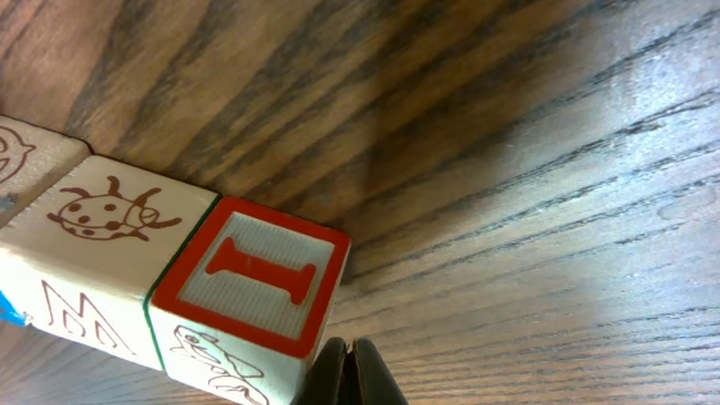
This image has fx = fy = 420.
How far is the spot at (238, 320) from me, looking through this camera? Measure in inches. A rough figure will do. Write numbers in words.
three inches
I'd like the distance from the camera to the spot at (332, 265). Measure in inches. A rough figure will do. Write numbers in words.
three inches
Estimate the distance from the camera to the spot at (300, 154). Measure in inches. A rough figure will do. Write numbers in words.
three inches
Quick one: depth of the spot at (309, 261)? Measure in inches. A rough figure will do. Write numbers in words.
three inches
